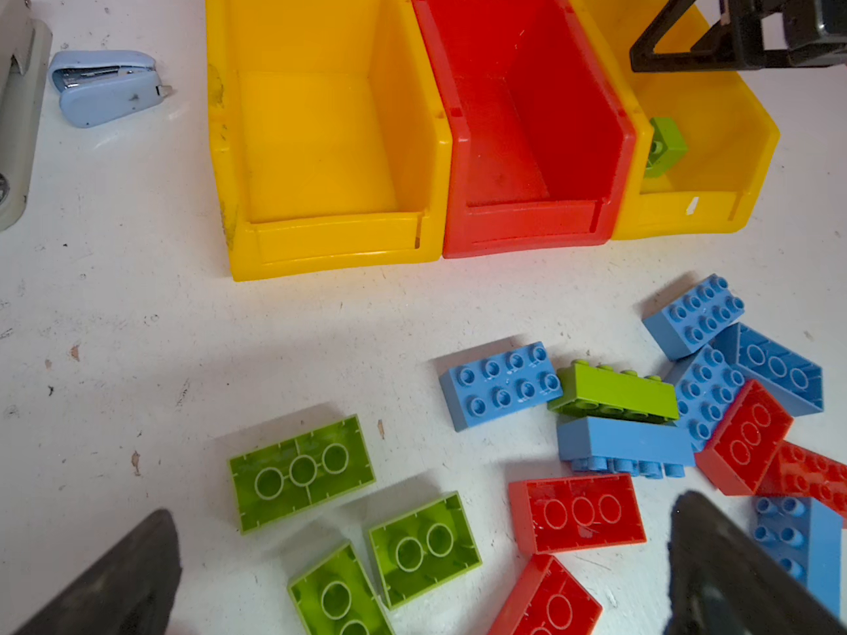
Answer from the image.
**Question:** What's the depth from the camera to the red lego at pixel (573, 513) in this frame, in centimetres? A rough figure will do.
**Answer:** 23 cm

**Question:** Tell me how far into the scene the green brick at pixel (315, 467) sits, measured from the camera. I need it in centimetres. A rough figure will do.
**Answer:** 21 cm

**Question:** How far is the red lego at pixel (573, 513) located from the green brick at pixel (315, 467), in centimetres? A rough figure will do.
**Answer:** 13 cm

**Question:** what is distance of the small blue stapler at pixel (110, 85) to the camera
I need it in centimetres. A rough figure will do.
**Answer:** 27 cm

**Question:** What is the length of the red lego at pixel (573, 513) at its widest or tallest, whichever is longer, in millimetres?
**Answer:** 69 mm

